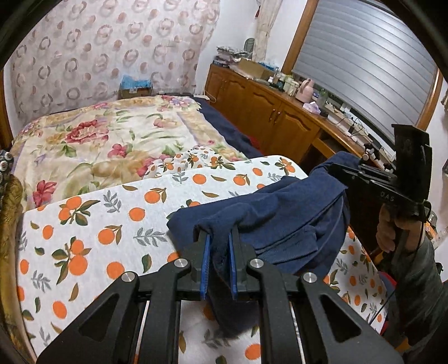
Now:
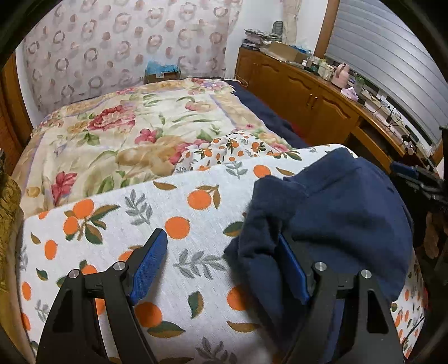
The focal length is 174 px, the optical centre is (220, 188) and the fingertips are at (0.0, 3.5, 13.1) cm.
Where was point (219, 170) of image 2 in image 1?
[167, 178]
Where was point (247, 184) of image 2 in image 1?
[186, 187]
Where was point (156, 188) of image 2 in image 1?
[124, 189]
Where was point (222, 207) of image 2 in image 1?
[167, 202]
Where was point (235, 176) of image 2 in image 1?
[178, 181]
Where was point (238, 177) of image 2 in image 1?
[180, 182]
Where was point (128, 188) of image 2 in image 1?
[105, 189]
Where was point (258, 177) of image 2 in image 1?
[195, 182]
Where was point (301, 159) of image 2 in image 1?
[235, 168]
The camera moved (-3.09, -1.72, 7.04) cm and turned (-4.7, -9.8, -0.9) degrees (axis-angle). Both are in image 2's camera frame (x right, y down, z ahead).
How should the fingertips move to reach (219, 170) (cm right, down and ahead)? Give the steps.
Match in image 1: (167, 178)
Lens distortion: too large to triangulate
Depth ≈ 16.7 cm
Right of the camera = (x - centre x) × depth / focal length = (219 - 220) × 16.7 / 174 = -0.1 cm
Down from the camera = (y - centre y) × depth / focal length = (170 - 188) × 16.7 / 174 = -1.7 cm
Offset = (right, down, depth) - fingertips = (-0.1, -1.7, 16.7) - (0.0, 3.5, 13.1) = (-0.1, -5.2, 3.6) cm
Between the fingers? no
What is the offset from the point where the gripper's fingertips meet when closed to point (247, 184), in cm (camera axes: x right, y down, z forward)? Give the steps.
Match in image 1: (186, 187)
Lens distortion: small
Corrected for the turn = (186, 187) rotated by (4.7, 9.8, 0.9) degrees = (216, 173)
Disparity in x = 216 - 247 = -31 px
Pixels from centre = 216 - 220 = -4 px
Depth = (focal length × move right - pixels from centre × move ahead) / disparity = (174 × (-3.09) - (-4) × 7.04) / (-31) = (-537.66 - (-28.16)) / (-31) = -509.5 / (-31) = 16.4 cm
Right of the camera = (x - centre x) × depth / focal length = (247 - 220) × 16.4 / 174 = 2.5 cm
Down from the camera = (y - centre y) × depth / focal length = (184 - 188) × 16.4 / 174 = -0.4 cm
Offset = (right, down, depth) - fingertips = (2.5, -0.4, 16.4) - (0.0, 3.5, 13.1) = (2.5, -3.9, 3.3) cm
Between the fingers? no
